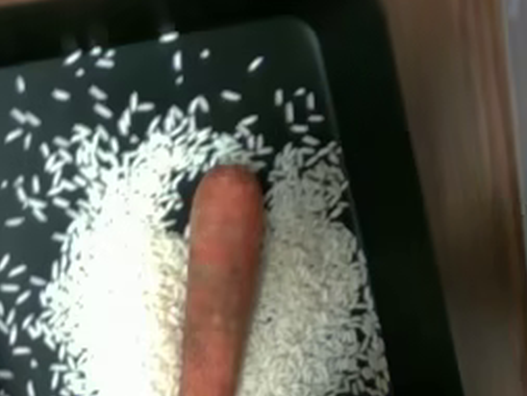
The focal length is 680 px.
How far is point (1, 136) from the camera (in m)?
0.252
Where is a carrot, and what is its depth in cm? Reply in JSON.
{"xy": [230, 196], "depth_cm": 24.8}
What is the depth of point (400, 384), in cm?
29.2
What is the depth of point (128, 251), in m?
0.264
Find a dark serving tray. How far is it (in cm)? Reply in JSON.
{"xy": [294, 11], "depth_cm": 27.4}
